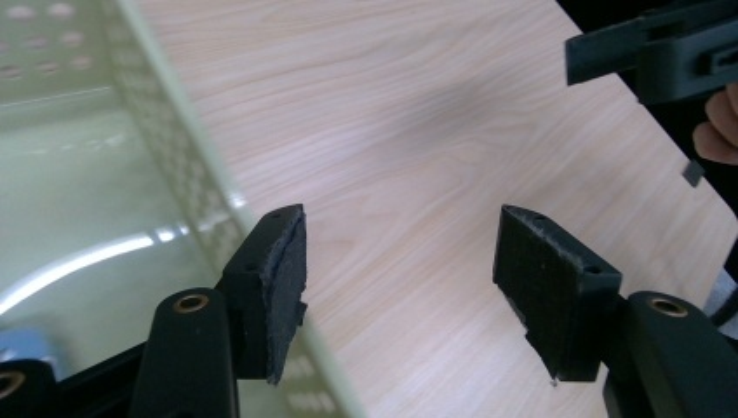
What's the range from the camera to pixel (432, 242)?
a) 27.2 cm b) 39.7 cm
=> a
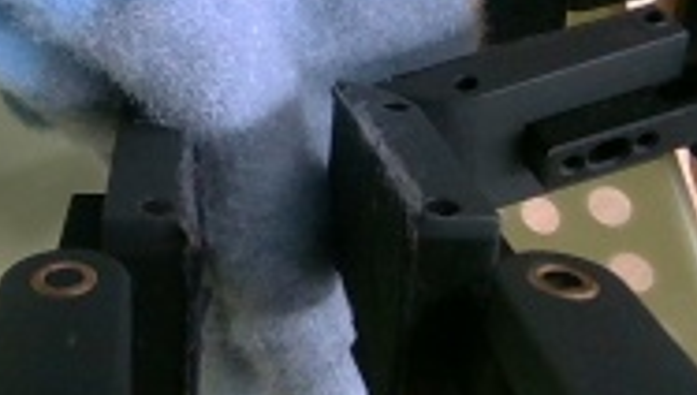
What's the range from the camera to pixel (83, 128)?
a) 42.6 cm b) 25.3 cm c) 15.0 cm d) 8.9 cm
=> d
